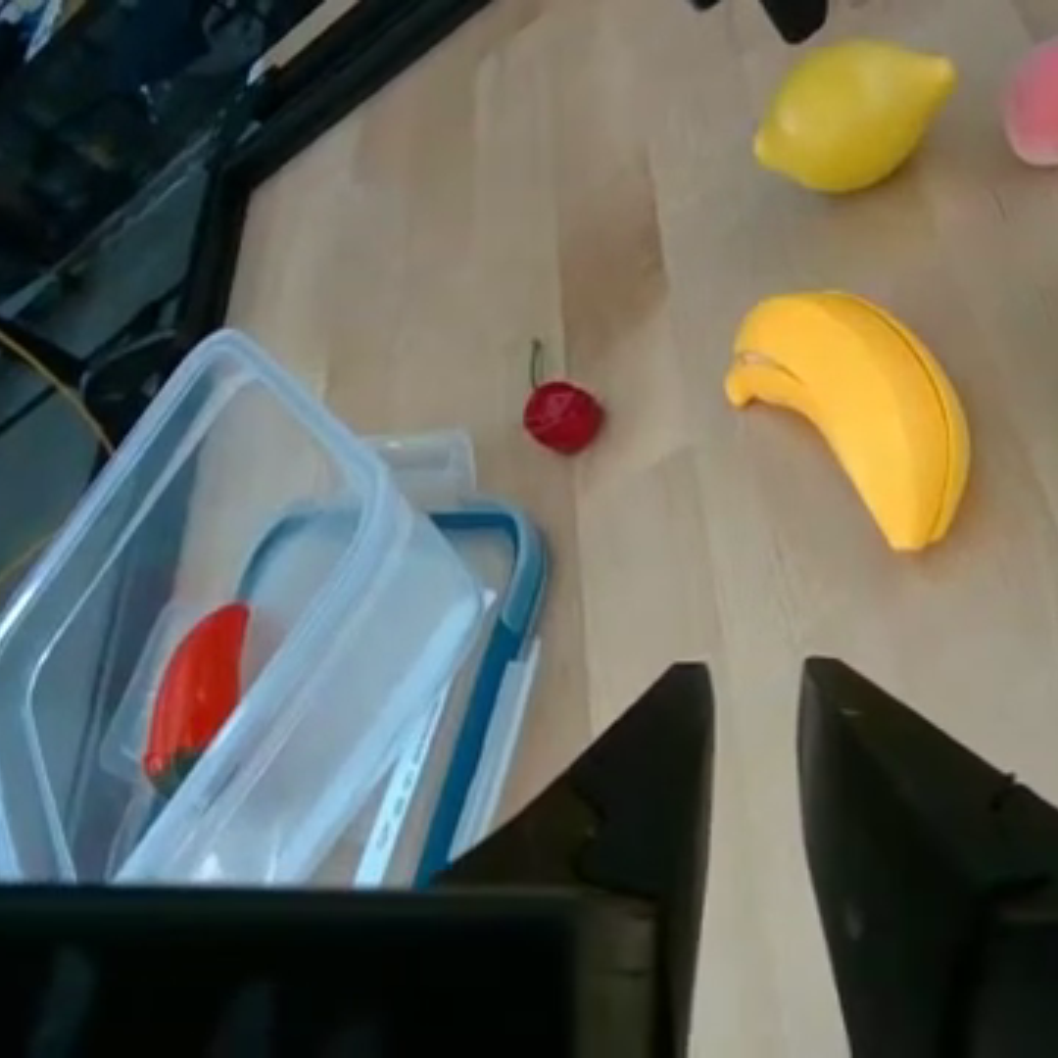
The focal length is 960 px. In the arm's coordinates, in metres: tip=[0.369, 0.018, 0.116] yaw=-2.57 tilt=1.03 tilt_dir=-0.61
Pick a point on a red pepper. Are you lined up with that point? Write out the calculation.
Red pepper: at (192, 692)
Spot straight below the gripper: (1046, 895)
Offset right in the image ≈ -0.273 m
Offset up in the image ≈ 0.096 m
Image right, in the arm's axes = (cos(yaw), sin(yaw)) = (cos(-2.57), sin(-2.57)) = (-0.841, -0.541)
Image up, in the arm's axes = (-sin(yaw), cos(yaw)) = (0.541, -0.841)
Move = offset right * image right + offset up * image up = -0.273 * (-0.841, -0.541) + 0.096 * (0.541, -0.841) = (0.282, 0.067) m
Goal = tip + move = (0.369, 0.018) + (0.282, 0.067) = (0.651, 0.085) m
Length of the move = sqrt(0.282^2 + 0.067^2) = 0.290 m
Lined up (within 0.02 m)? 0.290 >= 0.02, so no
